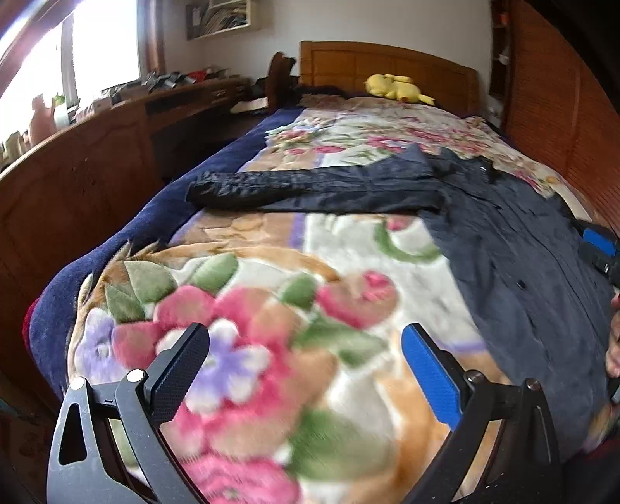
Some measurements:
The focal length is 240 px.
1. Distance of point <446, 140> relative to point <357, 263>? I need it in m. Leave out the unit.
0.898
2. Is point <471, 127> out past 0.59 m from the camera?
Yes
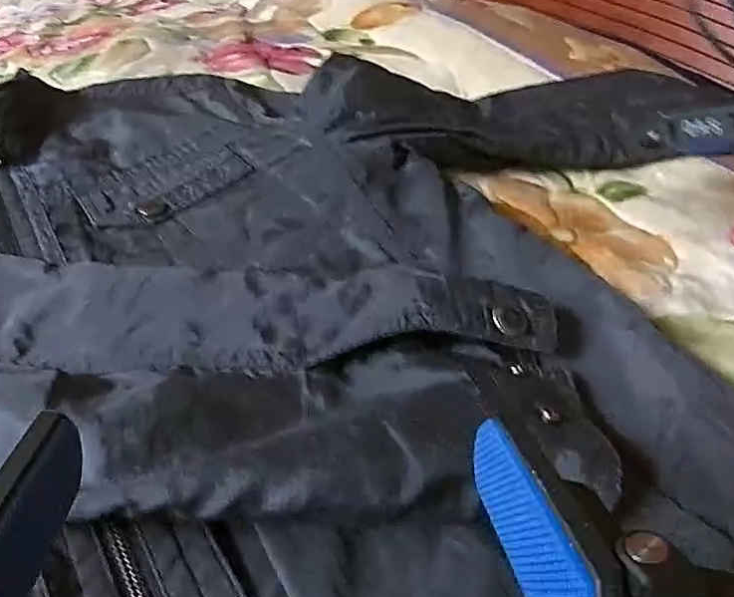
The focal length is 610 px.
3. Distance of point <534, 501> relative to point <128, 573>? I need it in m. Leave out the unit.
0.131
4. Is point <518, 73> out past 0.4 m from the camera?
Yes
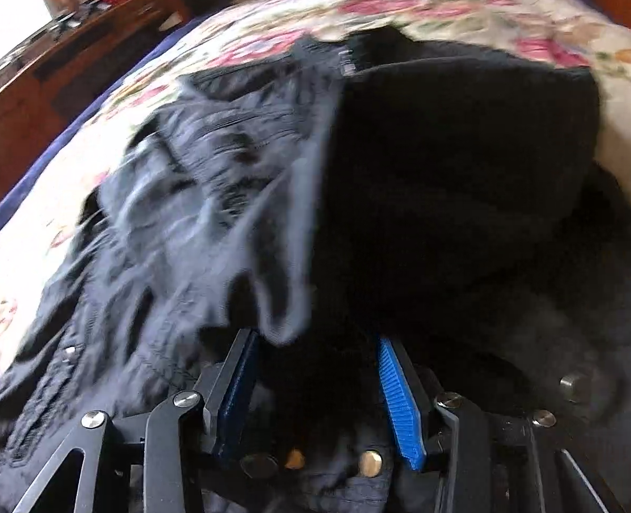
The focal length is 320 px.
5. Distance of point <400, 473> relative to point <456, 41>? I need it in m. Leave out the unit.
0.514
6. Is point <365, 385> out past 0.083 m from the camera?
Yes
